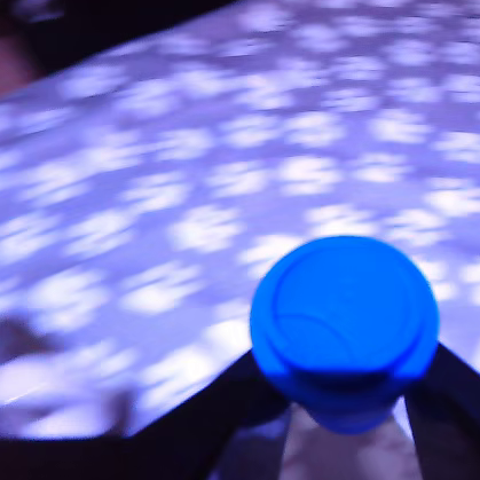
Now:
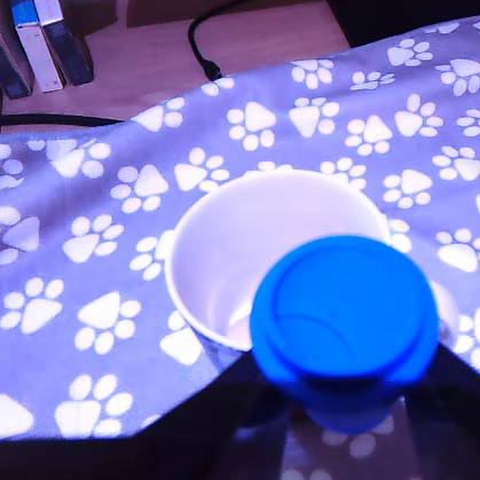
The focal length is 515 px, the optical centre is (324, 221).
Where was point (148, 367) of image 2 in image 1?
out of view
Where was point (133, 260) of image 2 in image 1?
out of view
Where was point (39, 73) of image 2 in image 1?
out of view
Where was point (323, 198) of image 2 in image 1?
out of view
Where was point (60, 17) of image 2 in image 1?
out of view
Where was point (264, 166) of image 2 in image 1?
out of view
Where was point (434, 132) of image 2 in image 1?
[128, 163]
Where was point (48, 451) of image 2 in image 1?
on the gripper
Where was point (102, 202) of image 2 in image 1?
out of view
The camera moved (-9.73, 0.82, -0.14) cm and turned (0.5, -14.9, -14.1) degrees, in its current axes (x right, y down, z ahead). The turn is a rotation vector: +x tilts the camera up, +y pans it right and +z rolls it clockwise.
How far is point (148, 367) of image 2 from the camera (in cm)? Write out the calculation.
Same point in image 1: out of view, so can't triangulate
Estimated depth ≈ 24.1 cm
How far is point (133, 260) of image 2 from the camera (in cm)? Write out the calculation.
Same point in image 1: out of view, so can't triangulate
Estimated depth ≈ 28.1 cm
